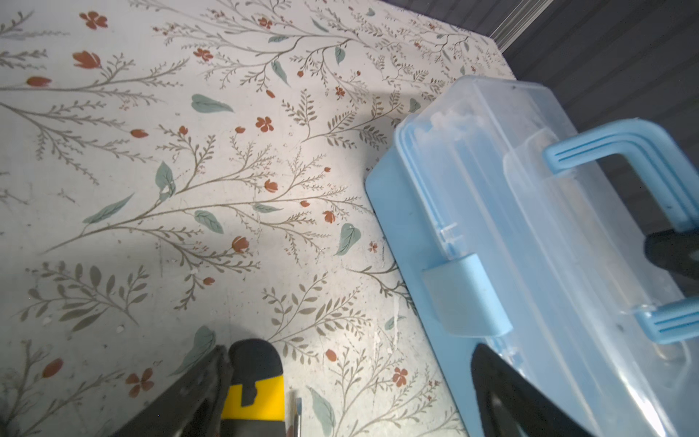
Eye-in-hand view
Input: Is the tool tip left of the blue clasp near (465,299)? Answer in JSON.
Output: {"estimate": true}
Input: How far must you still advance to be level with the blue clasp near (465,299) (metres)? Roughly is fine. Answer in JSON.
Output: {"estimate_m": 0.06}
